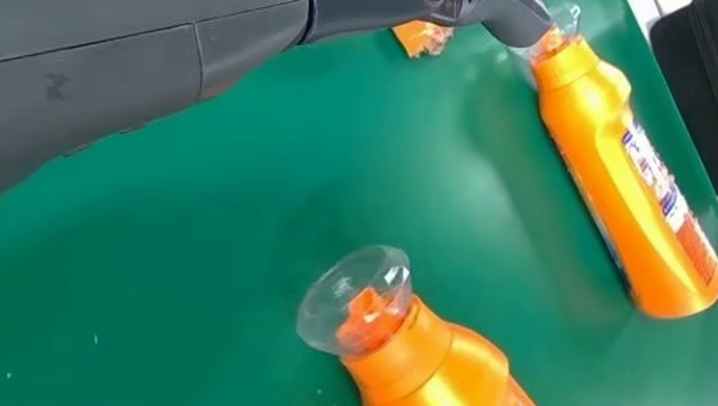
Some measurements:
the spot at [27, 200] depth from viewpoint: 240 mm
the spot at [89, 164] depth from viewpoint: 260 mm
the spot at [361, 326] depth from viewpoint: 286 mm
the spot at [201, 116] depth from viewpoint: 302 mm
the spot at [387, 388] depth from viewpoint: 296 mm
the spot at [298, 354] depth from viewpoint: 312 mm
